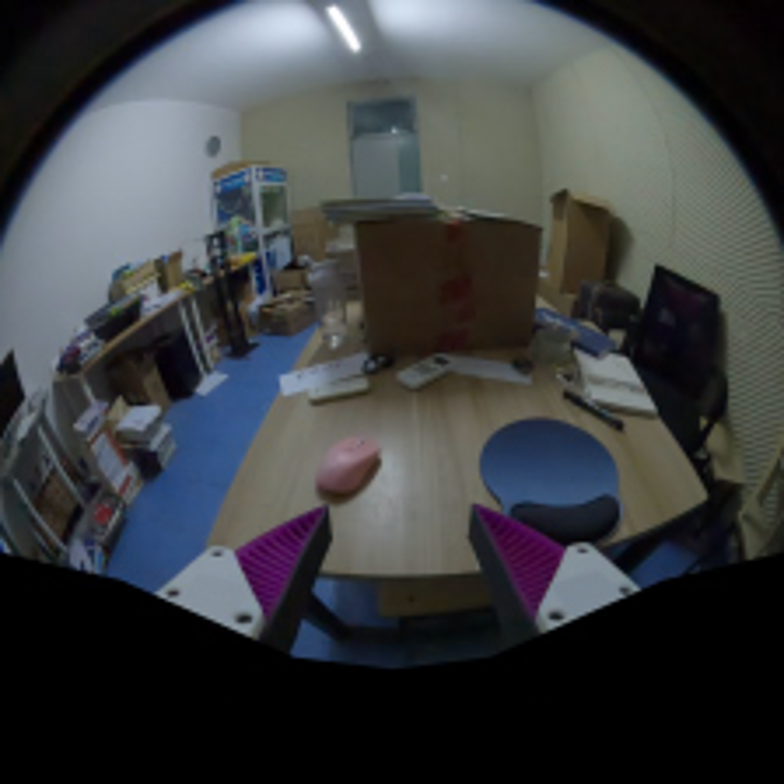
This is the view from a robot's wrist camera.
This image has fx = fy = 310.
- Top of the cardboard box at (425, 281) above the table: 29.5 centimetres
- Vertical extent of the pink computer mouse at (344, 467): 3.5 centimetres
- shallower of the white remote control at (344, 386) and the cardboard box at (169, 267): The white remote control
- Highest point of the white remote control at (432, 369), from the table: 1.8 centimetres
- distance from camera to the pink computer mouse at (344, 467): 39.9 centimetres
